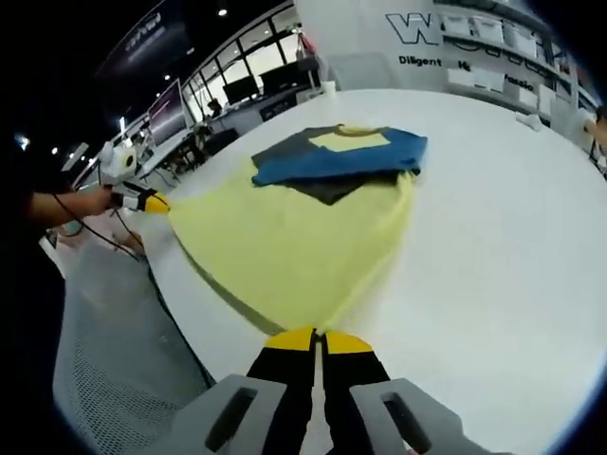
Point <459, 304> and point <350, 292>: distance (inches)? A rough figure will do.
=> About 4 inches.
Report the point-to-point distance between point <368, 228> and point <251, 264>. Answer in inches. A rough figure will do.
=> ~5 inches
Compute the depth of point <251, 264> in camera coordinates. Answer in inches. A rough figure will do.
=> I'd estimate 9 inches.
How far is point <467, 342> from point <429, 265> (inches)? A rough figure will do.
=> Around 3 inches.
How far from the camera would you say point <467, 342> is (inches)? A rough figure will do.
=> 4 inches.
distance camera point <429, 265>
Answer in inches. A rough figure will do.
=> I'd say 7 inches.
From the camera, how far is point <449, 103> (inches)? A rough figure will do.
=> 19 inches.
